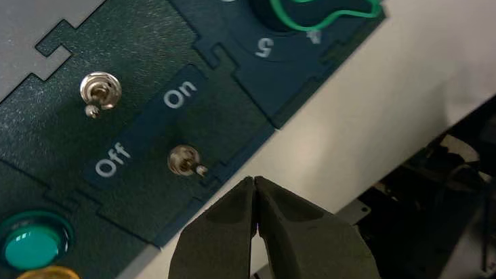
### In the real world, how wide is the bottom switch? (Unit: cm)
1.7 centimetres

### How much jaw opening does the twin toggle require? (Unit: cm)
1.7 centimetres

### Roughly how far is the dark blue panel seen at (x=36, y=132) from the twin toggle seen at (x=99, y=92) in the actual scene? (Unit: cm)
3.2 centimetres

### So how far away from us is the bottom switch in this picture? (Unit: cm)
15.7 centimetres

